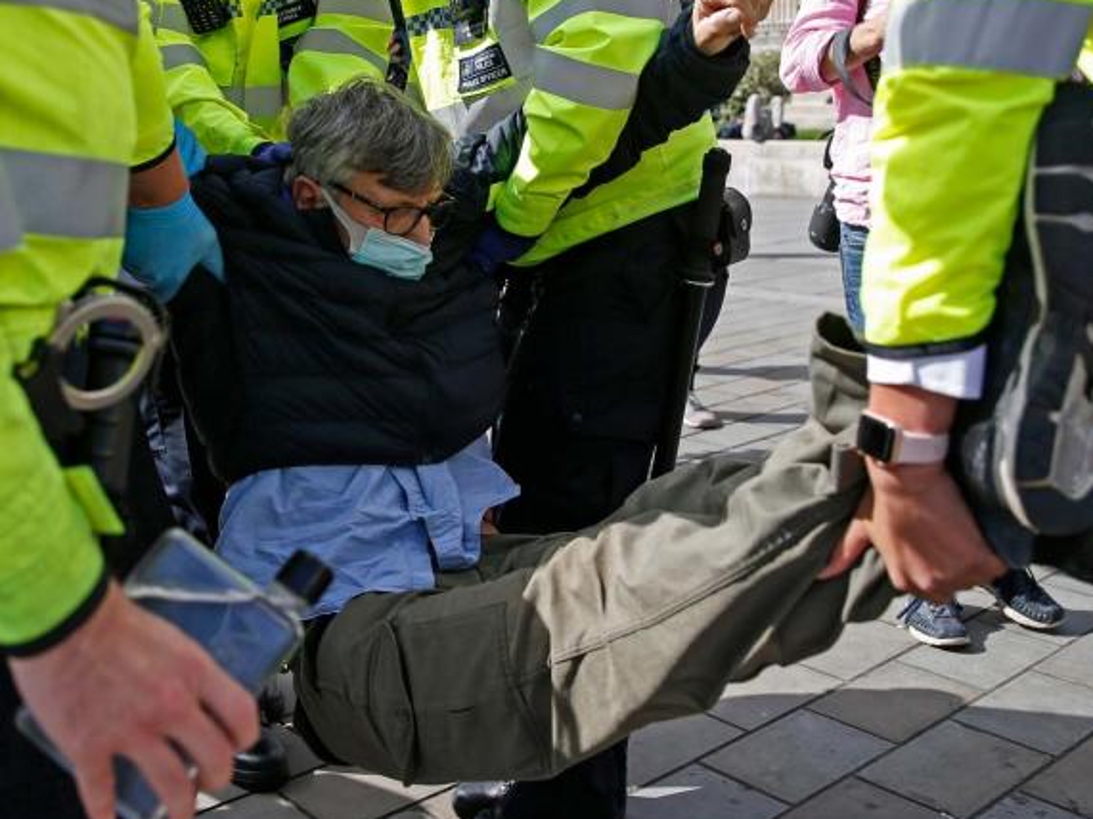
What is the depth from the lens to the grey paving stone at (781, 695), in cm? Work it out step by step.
Edge pixels: (716, 718), (819, 672)
Actual span parallel to the image plane ≈ 27.3 cm
Span in the image = √((819 - 716)² + (718 - 672)²) = 113 px
Focal length ≈ 1300 px
Depth = focal length · actual span / span in the image = 1300 · 27.3 / 113 = 314.1 cm
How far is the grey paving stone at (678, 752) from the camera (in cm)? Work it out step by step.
Edge pixels: (631, 784), (740, 730)
Actual span parallel to the image plane ≈ 27.4 cm
Span in the image = √((740 - 631)² + (784 - 730)²) = 122 px
Depth = focal length · actual span / span in the image = 1300 · 27.4 / 122 = 292.0 cm
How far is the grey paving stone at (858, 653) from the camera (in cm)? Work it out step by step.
Edge pixels: (801, 666), (887, 619)
Actual span parallel to the image plane ≈ 25.3 cm
Span in the image = √((887 - 801)² + (666 - 619)²) = 98 px
Depth = focal length · actual span / span in the image = 1300 · 25.3 / 98 = 335.6 cm
